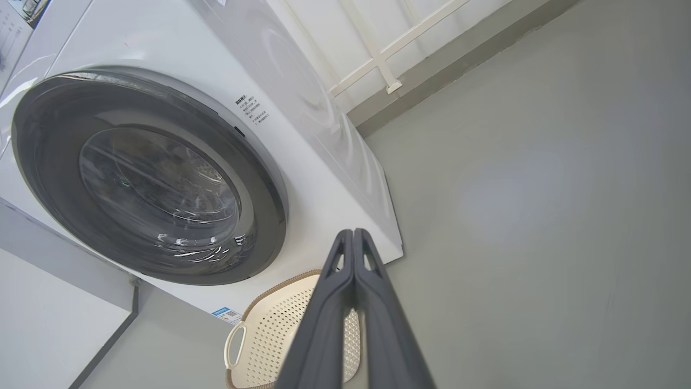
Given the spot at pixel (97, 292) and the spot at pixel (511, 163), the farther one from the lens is the spot at pixel (97, 292).
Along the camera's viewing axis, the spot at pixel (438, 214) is 659 millimeters out.
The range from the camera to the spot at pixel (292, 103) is 447 millimeters.
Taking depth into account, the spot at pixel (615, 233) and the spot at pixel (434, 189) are 378 millimeters apart.
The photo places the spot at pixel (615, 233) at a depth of 405 millimeters.
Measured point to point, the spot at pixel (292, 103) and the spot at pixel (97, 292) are 1657 millimeters apart.
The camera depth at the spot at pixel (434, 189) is 727 millimeters.
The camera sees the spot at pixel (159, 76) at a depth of 356 millimeters.
